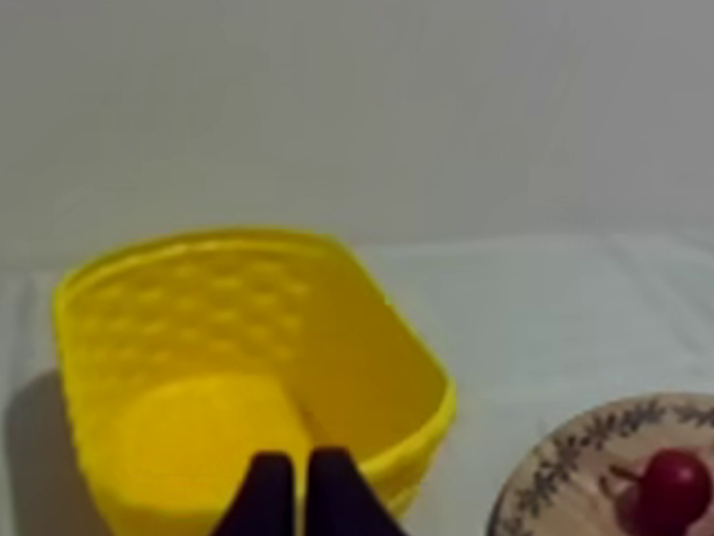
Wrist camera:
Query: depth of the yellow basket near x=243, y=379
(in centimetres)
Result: It's about 60.1 centimetres away.
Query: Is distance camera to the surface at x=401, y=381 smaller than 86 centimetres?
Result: yes
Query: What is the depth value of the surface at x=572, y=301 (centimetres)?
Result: The camera is 72.9 centimetres from the surface at x=572, y=301.
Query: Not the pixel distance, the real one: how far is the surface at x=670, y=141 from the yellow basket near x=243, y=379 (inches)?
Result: It comes to 19.3 inches.
